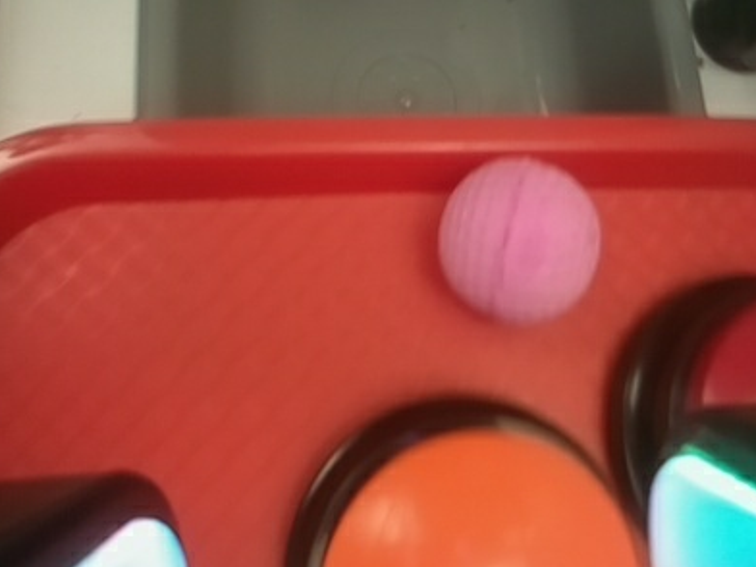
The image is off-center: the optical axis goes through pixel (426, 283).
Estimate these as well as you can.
How many cm is the ball from the camera along each axis? The axes are x right, y down, z forward; give signed x, y, z.
(2.0, -1.0, 14.3)
